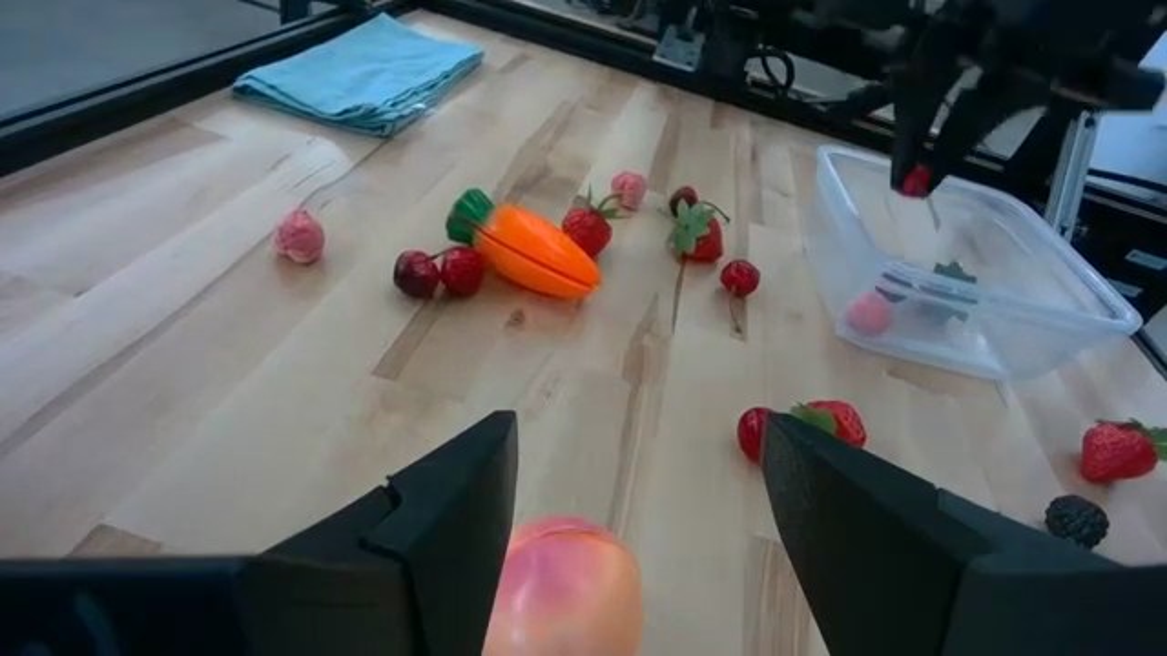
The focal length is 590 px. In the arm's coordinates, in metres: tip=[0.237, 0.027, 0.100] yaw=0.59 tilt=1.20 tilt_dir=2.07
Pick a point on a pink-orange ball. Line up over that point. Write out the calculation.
Pink-orange ball: pixel (562, 582)
Spot straight below the gripper: (549, 646)
Offset right in the image ≈ 0.002 m
Offset up in the image ≈ 0.018 m
Image right, in the arm's axes = (cos(yaw), sin(yaw)) = (cos(0.59), sin(0.59)) = (0.831, 0.556)
Image up, in the arm's axes = (-sin(yaw), cos(yaw)) = (-0.556, 0.831)
Move = offset right × image right + offset up × image up = 0.002 × (0.831, 0.556) + 0.018 × (-0.556, 0.831) = (-0.008, 0.016) m
New position = tip + move = (0.237, 0.027) + (-0.008, 0.016) = (0.229, 0.043) m
Length of the move = √((-0.008)² + 0.016²) = 0.018 m
Lined up already (within 0.02 m)? 0.018 < 0.02, so yes
